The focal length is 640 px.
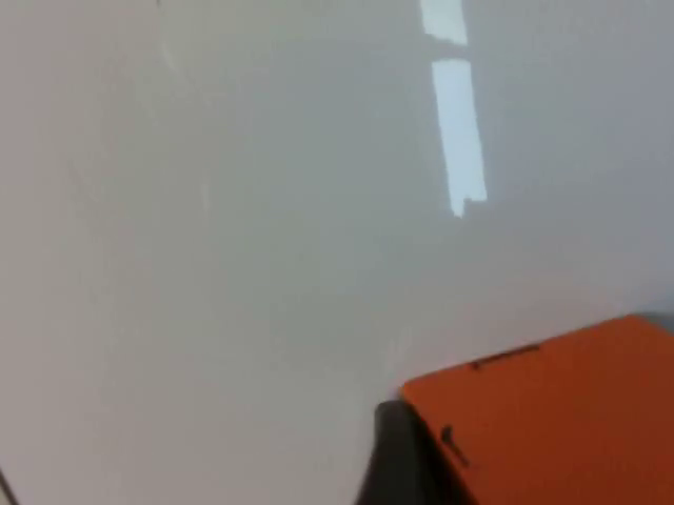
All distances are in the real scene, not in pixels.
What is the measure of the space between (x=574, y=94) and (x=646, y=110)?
17 millimetres

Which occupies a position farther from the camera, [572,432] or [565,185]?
[565,185]

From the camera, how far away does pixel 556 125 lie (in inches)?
5.07

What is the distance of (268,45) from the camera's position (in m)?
0.113

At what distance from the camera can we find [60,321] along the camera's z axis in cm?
11.8

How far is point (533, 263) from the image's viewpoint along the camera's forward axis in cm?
13.6

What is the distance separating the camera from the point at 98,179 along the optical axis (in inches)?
4.45

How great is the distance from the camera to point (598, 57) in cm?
12.7

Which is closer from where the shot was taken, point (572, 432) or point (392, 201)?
point (572, 432)

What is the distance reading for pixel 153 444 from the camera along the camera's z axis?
129mm

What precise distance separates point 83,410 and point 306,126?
0.224 feet

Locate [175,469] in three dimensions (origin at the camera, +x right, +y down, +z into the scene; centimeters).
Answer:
(-3.3, 4.2, 13.1)

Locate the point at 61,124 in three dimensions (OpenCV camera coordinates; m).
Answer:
(-0.047, -0.023, 0.109)

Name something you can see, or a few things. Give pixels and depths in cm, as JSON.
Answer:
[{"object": "orange cube", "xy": [558, 422], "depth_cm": 10.6}]

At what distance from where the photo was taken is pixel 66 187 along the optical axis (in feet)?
0.368

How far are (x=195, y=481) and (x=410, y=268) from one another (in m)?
0.062

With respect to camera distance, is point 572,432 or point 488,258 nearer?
point 572,432

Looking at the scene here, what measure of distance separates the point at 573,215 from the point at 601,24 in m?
0.037
